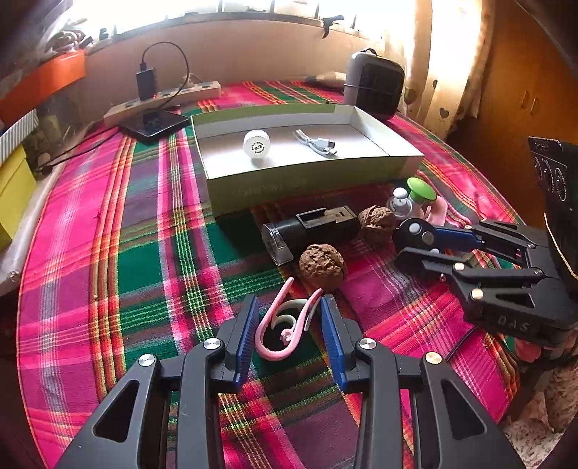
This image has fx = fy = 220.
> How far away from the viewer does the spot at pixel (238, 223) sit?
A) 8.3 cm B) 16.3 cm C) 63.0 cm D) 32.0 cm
B) 16.3 cm
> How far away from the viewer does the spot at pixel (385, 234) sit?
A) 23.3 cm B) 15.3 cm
B) 15.3 cm
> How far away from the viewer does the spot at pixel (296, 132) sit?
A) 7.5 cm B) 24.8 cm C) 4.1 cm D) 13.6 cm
B) 24.8 cm
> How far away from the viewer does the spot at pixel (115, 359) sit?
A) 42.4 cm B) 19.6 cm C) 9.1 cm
C) 9.1 cm
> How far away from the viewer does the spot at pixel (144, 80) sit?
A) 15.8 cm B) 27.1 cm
B) 27.1 cm
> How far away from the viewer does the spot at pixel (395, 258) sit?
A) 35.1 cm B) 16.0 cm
B) 16.0 cm
